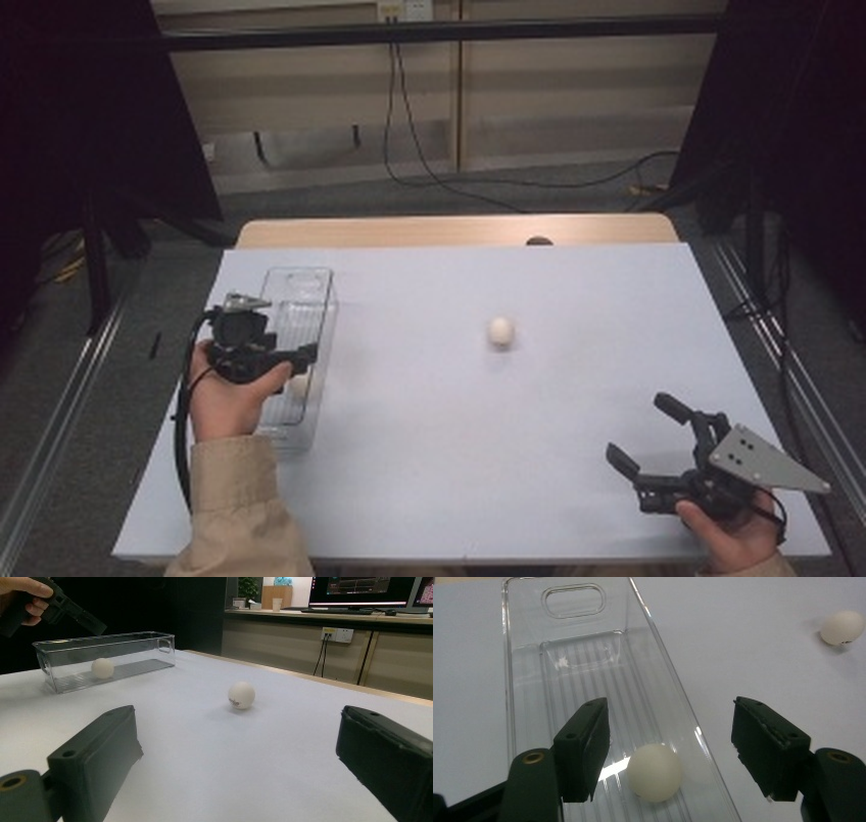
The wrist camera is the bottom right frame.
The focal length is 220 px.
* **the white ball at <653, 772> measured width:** 3.7 centimeters
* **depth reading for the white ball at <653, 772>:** 14.5 centimeters
